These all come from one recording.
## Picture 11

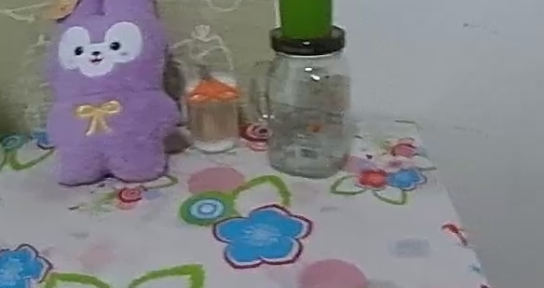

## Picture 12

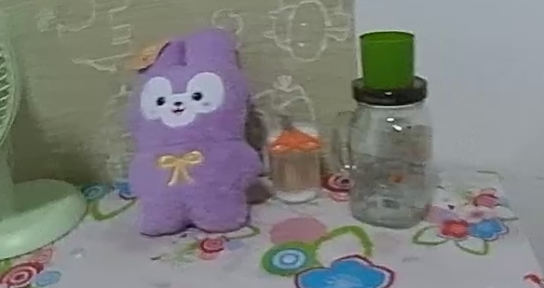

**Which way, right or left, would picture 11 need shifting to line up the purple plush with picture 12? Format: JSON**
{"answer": "right"}

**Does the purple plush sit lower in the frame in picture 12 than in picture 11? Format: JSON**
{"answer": "yes"}

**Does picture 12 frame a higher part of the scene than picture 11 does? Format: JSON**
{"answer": "yes"}

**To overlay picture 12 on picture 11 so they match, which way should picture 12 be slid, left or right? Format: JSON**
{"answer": "left"}

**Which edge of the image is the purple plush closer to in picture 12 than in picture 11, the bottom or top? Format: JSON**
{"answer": "bottom"}

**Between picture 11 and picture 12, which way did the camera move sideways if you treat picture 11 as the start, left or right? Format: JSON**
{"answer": "left"}

